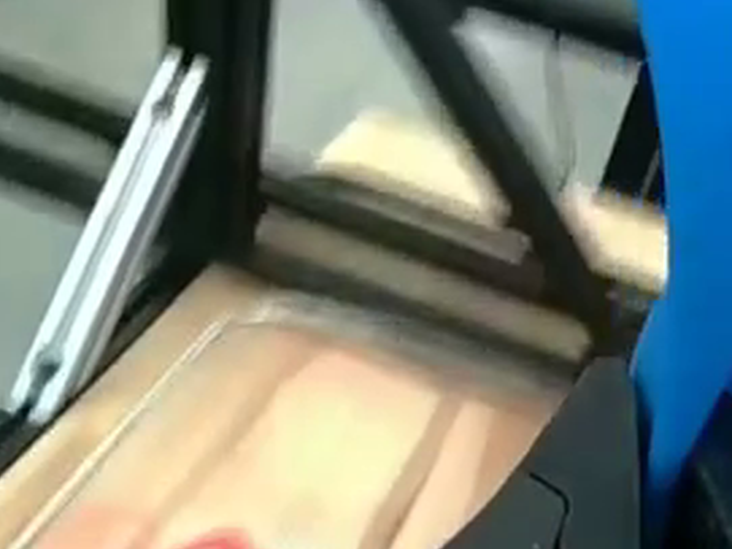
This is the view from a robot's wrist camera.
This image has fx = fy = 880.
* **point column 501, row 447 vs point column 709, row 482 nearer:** point column 709, row 482
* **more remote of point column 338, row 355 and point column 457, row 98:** point column 338, row 355
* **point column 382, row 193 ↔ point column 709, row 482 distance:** 431mm
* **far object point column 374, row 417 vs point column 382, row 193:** point column 382, row 193
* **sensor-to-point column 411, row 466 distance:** 384mm
